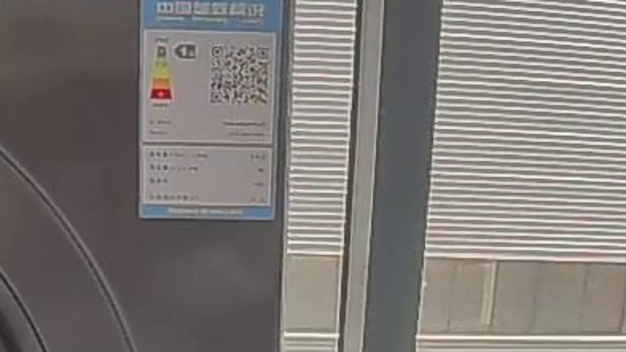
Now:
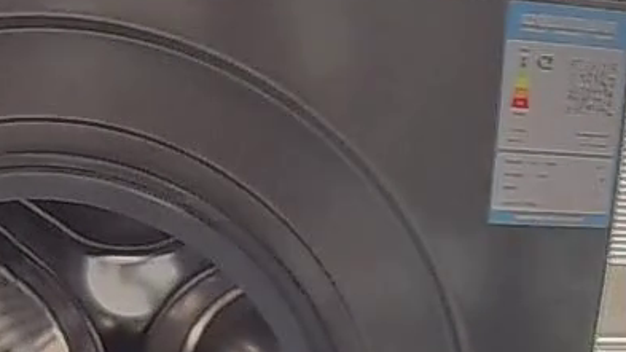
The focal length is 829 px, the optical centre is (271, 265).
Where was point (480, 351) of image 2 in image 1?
[151, 347]
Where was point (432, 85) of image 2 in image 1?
[70, 81]
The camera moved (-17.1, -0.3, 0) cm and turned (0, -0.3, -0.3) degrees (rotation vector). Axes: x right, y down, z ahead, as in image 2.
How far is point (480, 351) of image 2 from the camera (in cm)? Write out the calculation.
In image 1: (151, 347)
Lens distortion: small
Without the rotation = (151, 347) rotated by (0, 0.3, 0.3) degrees = (155, 346)
Shift in x = 155 - 480 = -325 px
Pixels from centre = 155 - 271 = -116 px
Depth = (focal length * move right - pixels from centre * move ahead) / shift = (829 * (-17.1) - (-116) * 0) / (-325) = (-14175.9 - 0) / (-325) = -14175.9 / (-325) = 43.6 cm
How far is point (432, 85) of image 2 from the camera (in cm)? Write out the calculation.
In image 1: (70, 81)
Lens distortion: small
Without the rotation = (70, 81) rotated by (0, 0.3, 0.3) degrees = (76, 80)
Shift in x = 76 - 432 = -356 px
Pixels from centre = 76 - 271 = -195 px
Depth = (focal length * move right - pixels from centre * move ahead) / shift = (829 * (-17.1) - (-195) * 0) / (-356) = (-14175.9 - 0) / (-356) = -14175.9 / (-356) = 39.8 cm
